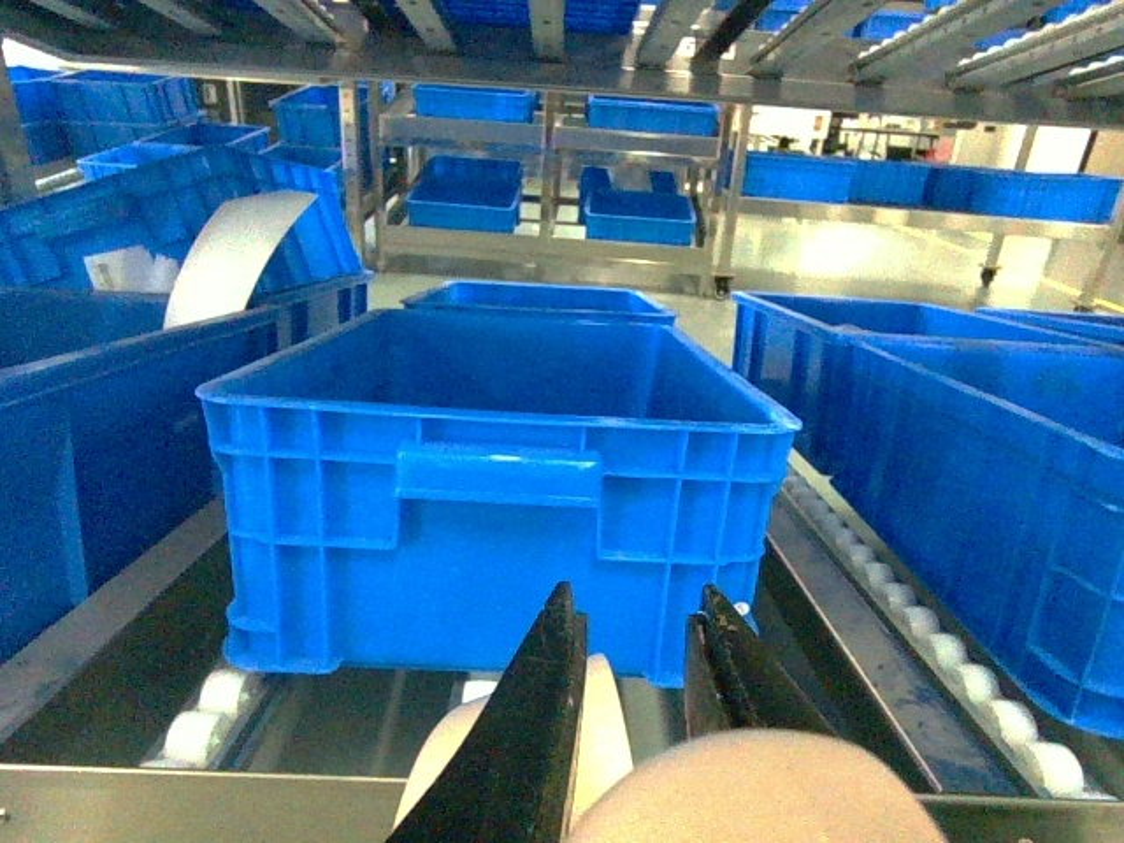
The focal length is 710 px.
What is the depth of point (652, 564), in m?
0.376
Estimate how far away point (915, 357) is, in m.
0.737
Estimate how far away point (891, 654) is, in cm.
46.4
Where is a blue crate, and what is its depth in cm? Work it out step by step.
Position in the image: (408, 455)
Edge pixels: (226, 486), (770, 504)
Size in the image = √((770 − 226)² + (504 − 486)²) = 544 px
Actual size ≈ 27.9 cm
Depth = focal length × actual size / size in the image = 710 × 27.9 / 544 = 36.4 cm
